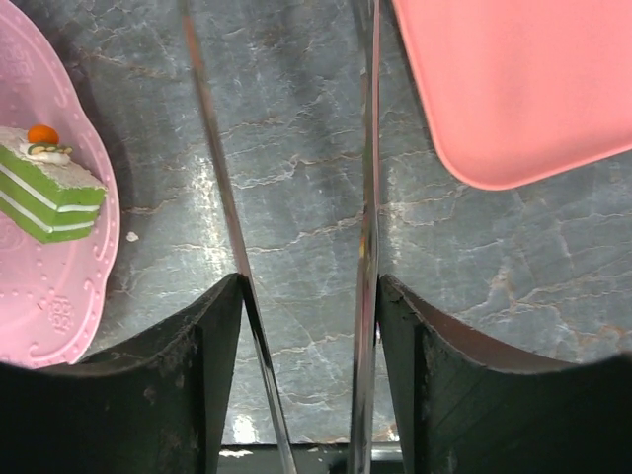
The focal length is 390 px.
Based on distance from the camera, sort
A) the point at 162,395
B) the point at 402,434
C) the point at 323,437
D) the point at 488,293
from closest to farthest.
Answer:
the point at 162,395, the point at 402,434, the point at 488,293, the point at 323,437

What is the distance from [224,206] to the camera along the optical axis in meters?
0.228

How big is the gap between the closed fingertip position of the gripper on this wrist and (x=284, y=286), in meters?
0.089

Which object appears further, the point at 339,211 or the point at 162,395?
the point at 339,211

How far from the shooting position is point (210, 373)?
0.337 ft

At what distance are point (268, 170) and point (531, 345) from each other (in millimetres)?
189

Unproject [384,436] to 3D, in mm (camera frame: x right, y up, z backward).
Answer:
(47, -131, -254)

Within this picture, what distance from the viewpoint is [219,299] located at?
117 mm

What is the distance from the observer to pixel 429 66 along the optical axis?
200mm

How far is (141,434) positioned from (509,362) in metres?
0.064

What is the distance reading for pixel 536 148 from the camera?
20.5 centimetres

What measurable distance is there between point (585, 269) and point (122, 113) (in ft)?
0.918

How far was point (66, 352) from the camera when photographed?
23.6cm

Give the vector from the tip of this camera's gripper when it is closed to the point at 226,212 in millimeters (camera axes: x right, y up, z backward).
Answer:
(-50, 33, -79)

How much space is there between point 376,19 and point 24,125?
20.5 centimetres

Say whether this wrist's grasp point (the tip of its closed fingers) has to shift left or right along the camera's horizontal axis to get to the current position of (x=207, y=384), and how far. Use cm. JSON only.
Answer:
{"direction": "left", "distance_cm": 2.5}

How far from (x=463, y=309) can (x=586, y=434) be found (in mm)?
198

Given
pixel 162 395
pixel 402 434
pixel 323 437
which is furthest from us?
pixel 323 437

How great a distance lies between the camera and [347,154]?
21.6 cm

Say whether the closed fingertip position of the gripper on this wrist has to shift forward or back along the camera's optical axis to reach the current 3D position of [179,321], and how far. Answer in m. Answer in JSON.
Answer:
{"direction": "back", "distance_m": 0.050}

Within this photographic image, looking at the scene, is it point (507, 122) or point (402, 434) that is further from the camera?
point (507, 122)

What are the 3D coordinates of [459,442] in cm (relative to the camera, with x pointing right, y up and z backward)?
(2.7, -3.8, -7.1)

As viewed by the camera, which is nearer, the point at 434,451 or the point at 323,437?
the point at 434,451

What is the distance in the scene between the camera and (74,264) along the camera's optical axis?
0.774 feet

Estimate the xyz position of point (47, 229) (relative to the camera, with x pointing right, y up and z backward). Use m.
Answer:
(-0.134, 0.004, -0.192)

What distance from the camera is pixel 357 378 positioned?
246mm

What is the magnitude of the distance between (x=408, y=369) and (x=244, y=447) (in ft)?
0.679
